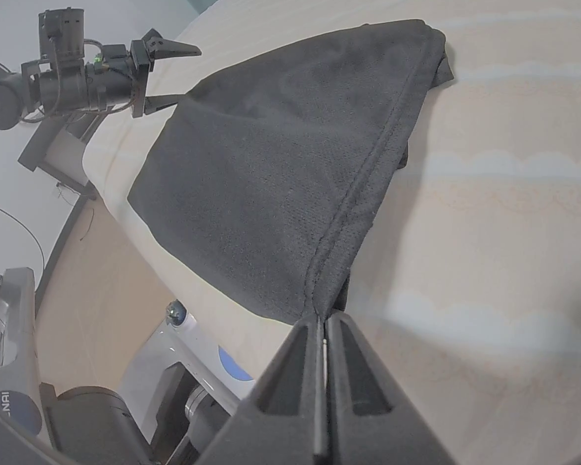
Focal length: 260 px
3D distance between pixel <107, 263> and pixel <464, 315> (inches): 88
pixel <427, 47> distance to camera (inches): 5
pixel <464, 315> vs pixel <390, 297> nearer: pixel <464, 315>
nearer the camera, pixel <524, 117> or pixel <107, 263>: pixel <524, 117>
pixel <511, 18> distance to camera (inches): 4
